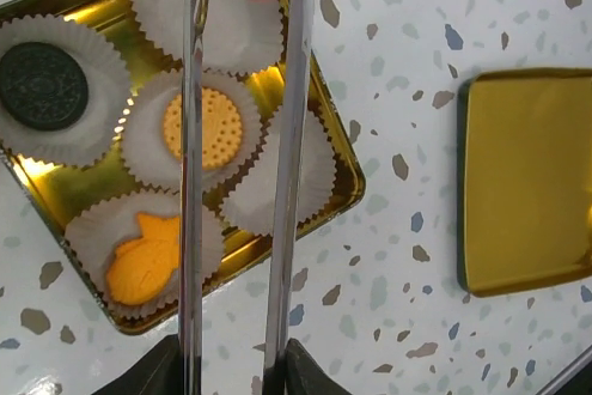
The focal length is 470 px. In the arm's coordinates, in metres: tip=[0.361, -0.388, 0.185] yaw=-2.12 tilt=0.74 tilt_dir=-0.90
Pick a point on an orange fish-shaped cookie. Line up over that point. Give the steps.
Orange fish-shaped cookie: pixel (145, 274)
Where the gripper would land: (169, 273)
Offset right in the picture ≈ -0.014 m
Offset up in the picture ≈ 0.000 m
Picture right, in the arm's axes = (cos(yaw), sin(yaw)) = (cos(-2.12), sin(-2.12)) = (-0.522, -0.853)
Picture up, in the arm's axes = (-sin(yaw), cos(yaw)) = (0.853, -0.522)
Move = offset right × picture right + offset up × picture up = -0.014 × (-0.522, -0.853) + 0.000 × (0.853, -0.522) = (0.007, 0.012) m
Target = tip + move = (0.361, -0.388) + (0.007, 0.012) = (0.368, -0.376) m
Distance to move = √(0.007² + 0.012²) = 0.014 m
Lined up to begin with (within 0.02 m)? 0.014 < 0.02, so yes
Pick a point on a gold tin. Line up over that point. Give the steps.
Gold tin: pixel (345, 192)
Where the gripper would land: (169, 273)
Offset right in the picture ≈ 0.109 m
Offset up in the picture ≈ 0.049 m
Picture right, in the arm's axes = (cos(yaw), sin(yaw)) = (cos(-2.12), sin(-2.12)) = (-0.522, -0.853)
Picture up, in the arm's axes = (-sin(yaw), cos(yaw)) = (0.853, -0.522)
Move = offset right × picture right + offset up × picture up = 0.109 × (-0.522, -0.853) + 0.049 × (0.853, -0.522) = (-0.015, -0.119) m
Target = tip + move = (0.361, -0.388) + (-0.015, -0.119) = (0.346, -0.507) m
Distance to move = √((-0.015)² + (-0.119)²) = 0.120 m
Lined up to begin with (within 0.02 m)? 0.120 ≥ 0.02, so no
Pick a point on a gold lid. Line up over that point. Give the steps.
Gold lid: pixel (543, 180)
Where the gripper would land: (169, 273)
Offset right in the picture ≈ 0.322 m
Offset up in the picture ≈ 0.061 m
Picture right, in the arm's axes = (cos(yaw), sin(yaw)) = (cos(-2.12), sin(-2.12)) = (-0.522, -0.853)
Picture up, in the arm's axes = (-sin(yaw), cos(yaw)) = (0.853, -0.522)
Move = offset right × picture right + offset up × picture up = 0.322 × (-0.522, -0.853) + 0.061 × (0.853, -0.522) = (-0.116, -0.307) m
Target = tip + move = (0.361, -0.388) + (-0.116, -0.307) = (0.245, -0.695) m
Distance to move = √((-0.116)² + (-0.307)²) = 0.328 m
Lined up to begin with (within 0.02 m)? 0.328 ≥ 0.02, so no
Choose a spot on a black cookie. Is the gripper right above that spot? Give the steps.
Black cookie: pixel (42, 84)
Where the gripper would land: (169, 273)
Offset right in the picture ≈ -0.064 m
Offset up in the picture ≈ 0.105 m
Picture right, in the arm's axes = (cos(yaw), sin(yaw)) = (cos(-2.12), sin(-2.12)) = (-0.522, -0.853)
Picture up, in the arm's axes = (-sin(yaw), cos(yaw)) = (0.853, -0.522)
Move = offset right × picture right + offset up × picture up = -0.064 × (-0.522, -0.853) + 0.105 × (0.853, -0.522) = (0.123, 0.000) m
Target = tip + move = (0.361, -0.388) + (0.123, 0.000) = (0.484, -0.388) m
Distance to move = √(0.123² + 0.000²) = 0.123 m
Lined up (within 0.02 m)? 0.123 ≥ 0.02, so no
